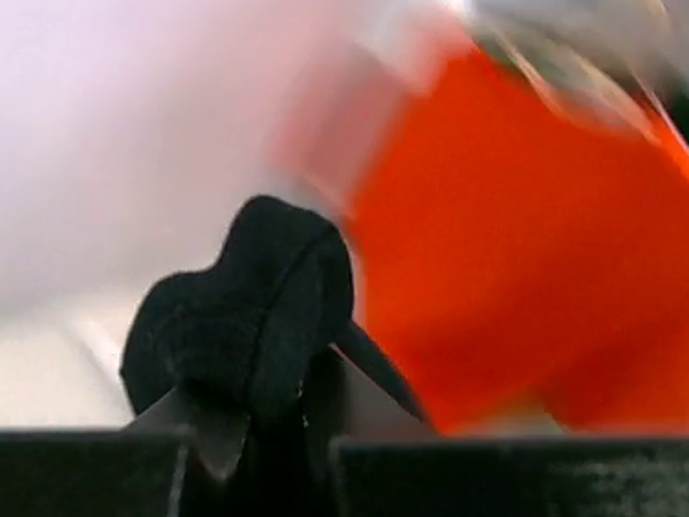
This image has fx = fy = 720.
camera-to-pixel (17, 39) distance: 51.5 centimetres
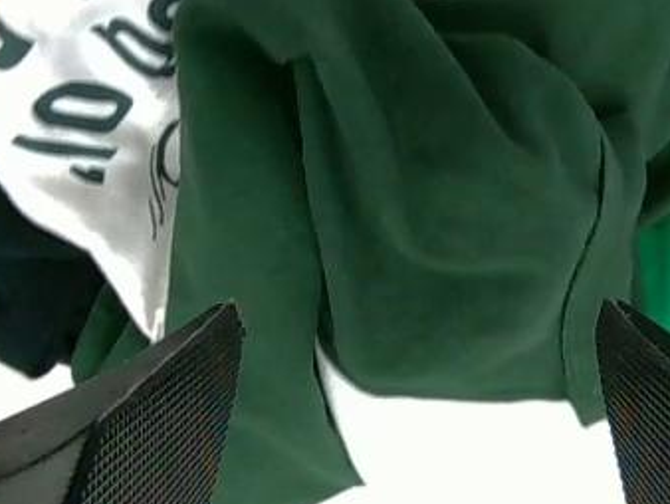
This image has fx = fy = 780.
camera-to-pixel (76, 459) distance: 8.5 centimetres
